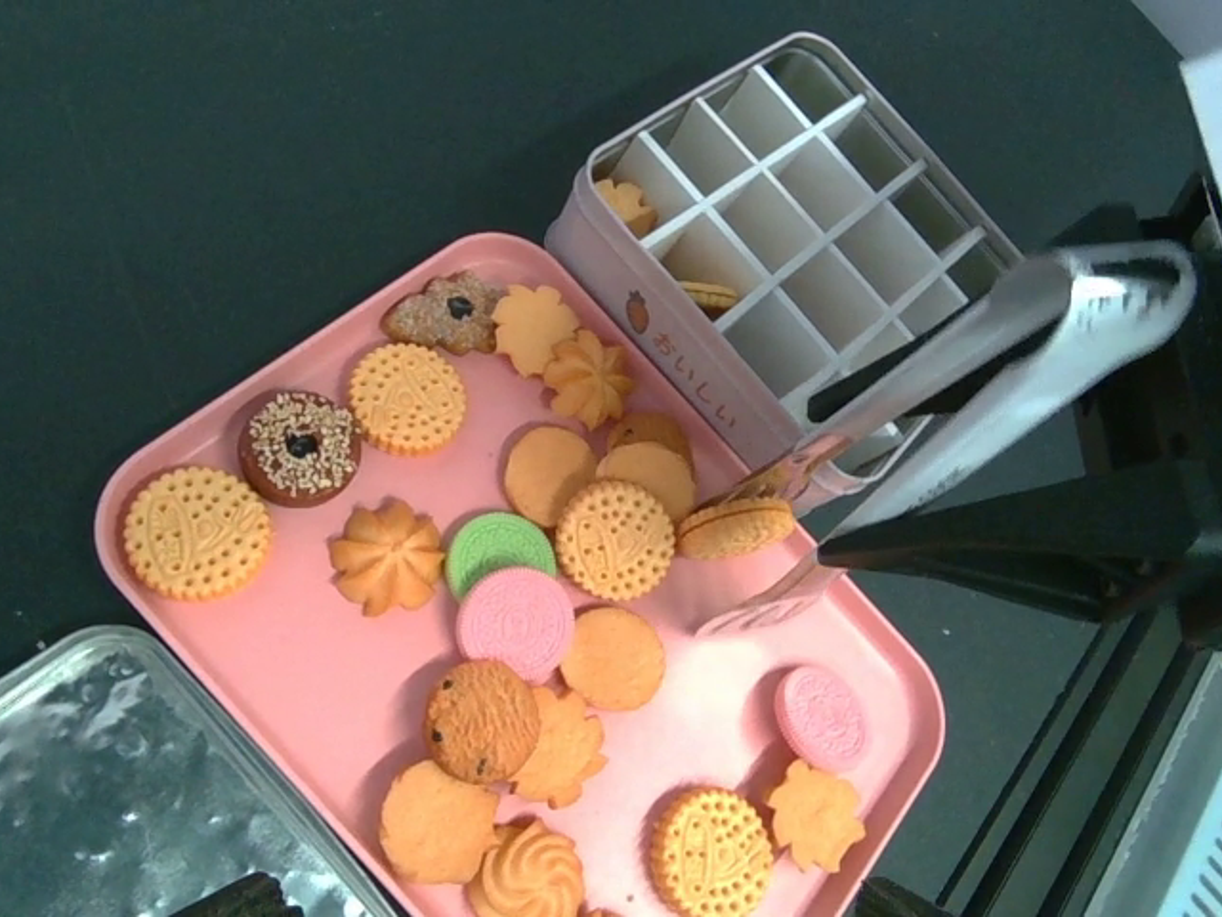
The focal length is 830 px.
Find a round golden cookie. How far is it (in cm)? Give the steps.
Location: (195, 516)
Edges: (196, 467), (196, 598)
Size in the image = 598 − 467 = 131 px
Physical size ≈ 4.7 cm
Distance from the camera = focal length × physical size / size in the image = 830 × 4.7 / 131 = 29.8 cm
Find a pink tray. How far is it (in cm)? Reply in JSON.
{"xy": [273, 644], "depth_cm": 29.5}
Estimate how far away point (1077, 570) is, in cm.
20.1
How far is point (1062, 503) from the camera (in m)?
0.183
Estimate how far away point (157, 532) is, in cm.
28.5
